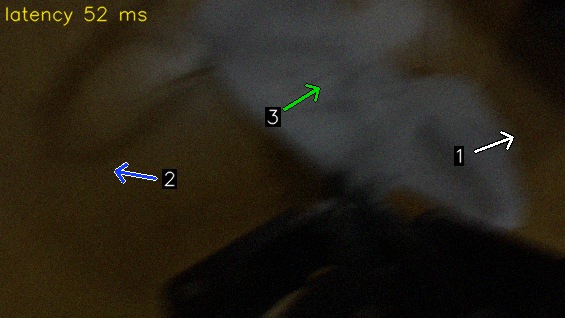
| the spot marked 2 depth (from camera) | 180 millimeters |
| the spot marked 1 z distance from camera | 184 millimeters |
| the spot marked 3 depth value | 155 millimeters |
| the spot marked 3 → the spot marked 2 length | 119 millimeters |
